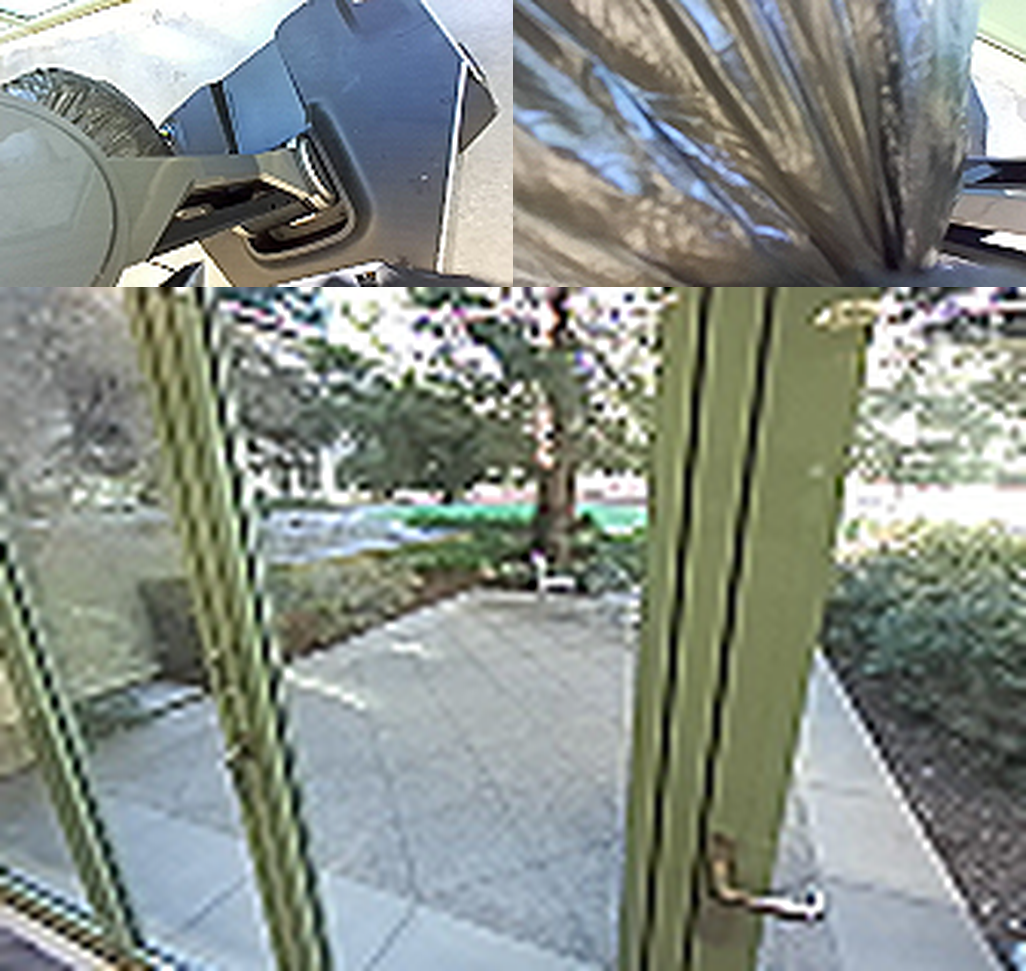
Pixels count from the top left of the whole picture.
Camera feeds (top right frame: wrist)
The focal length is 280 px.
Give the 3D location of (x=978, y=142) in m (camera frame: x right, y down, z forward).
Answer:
(0.437, -0.004, 0.578)

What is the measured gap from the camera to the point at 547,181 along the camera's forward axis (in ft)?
0.312

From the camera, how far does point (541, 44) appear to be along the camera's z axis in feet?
0.307

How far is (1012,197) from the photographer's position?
21.5 centimetres

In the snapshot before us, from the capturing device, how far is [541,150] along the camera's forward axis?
0.307ft

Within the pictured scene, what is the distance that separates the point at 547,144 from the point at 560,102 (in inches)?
0.60

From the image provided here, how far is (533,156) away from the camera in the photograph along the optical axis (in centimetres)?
9.3

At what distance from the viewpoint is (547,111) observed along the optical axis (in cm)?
9.5

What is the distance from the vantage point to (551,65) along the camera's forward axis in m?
0.095

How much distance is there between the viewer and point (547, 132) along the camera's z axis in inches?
3.71

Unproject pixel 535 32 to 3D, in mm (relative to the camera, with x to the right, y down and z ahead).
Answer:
(-78, -37, 92)

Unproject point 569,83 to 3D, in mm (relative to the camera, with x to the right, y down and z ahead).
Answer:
(-70, -21, 97)

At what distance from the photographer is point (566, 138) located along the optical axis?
0.096m
